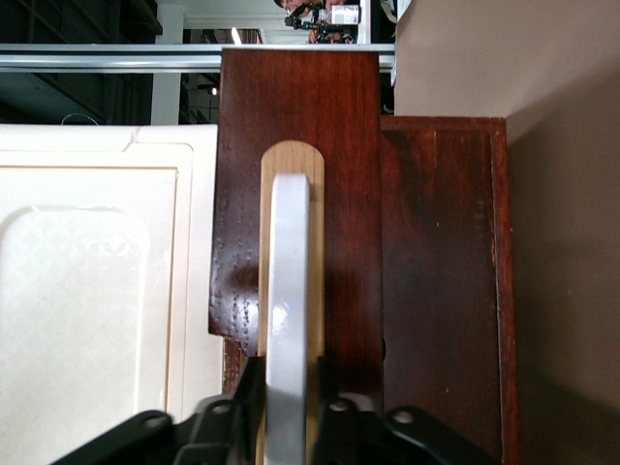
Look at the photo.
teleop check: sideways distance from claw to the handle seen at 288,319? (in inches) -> Right 0.1 inches.
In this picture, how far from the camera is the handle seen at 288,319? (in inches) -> 5.5 inches.
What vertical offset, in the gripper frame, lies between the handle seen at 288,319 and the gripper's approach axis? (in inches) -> Up 1.0 inches.
